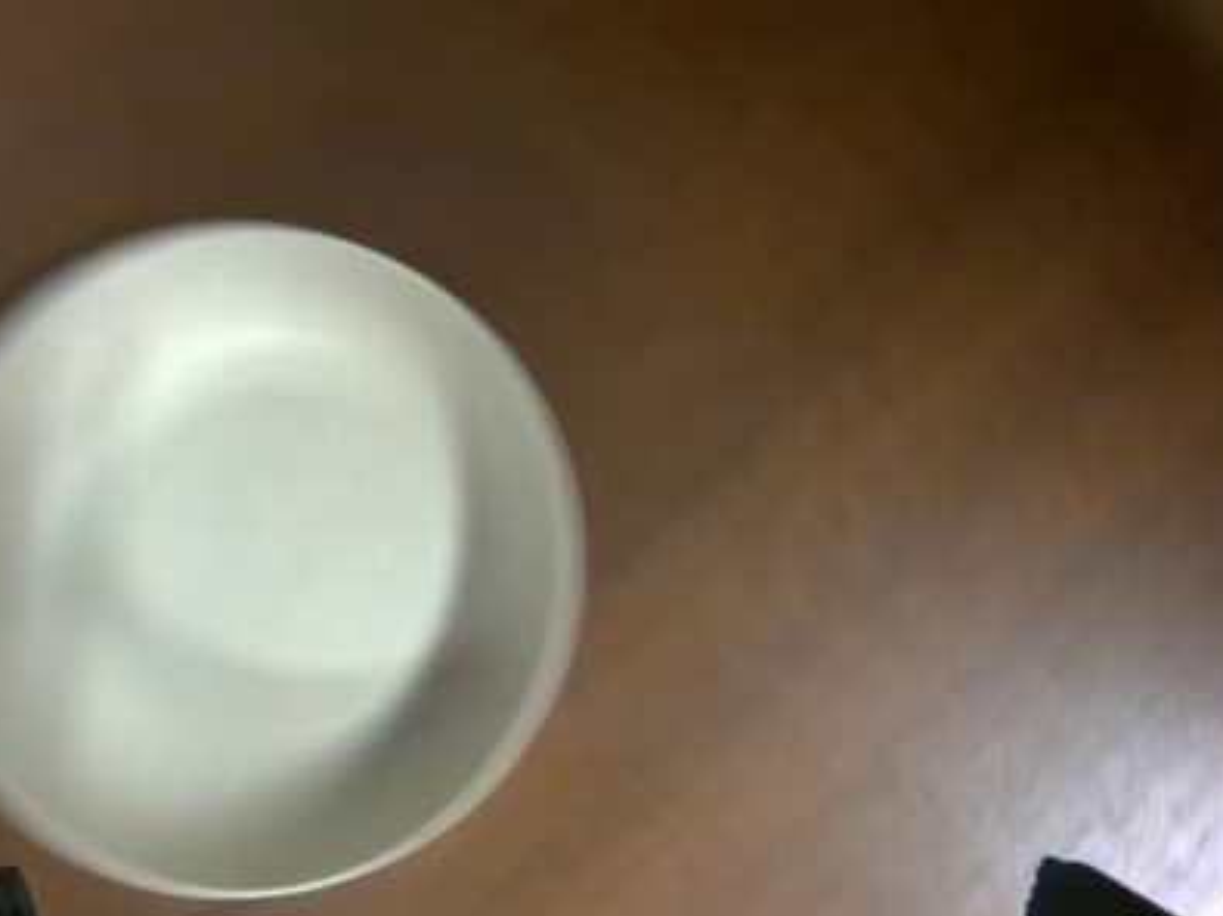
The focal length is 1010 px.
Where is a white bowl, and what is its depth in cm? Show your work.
Location: (243, 543)
Edge pixels: (243, 227), (243, 895)
Span in pixels = 895 - 227 = 668 px
Physical span ~ 20.6 cm
Depth = focal length * physical span / span in pixels = 1010 * 20.6 / 668 = 31.1 cm
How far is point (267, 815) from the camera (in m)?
0.335
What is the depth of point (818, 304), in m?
0.338
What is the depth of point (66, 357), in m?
0.320
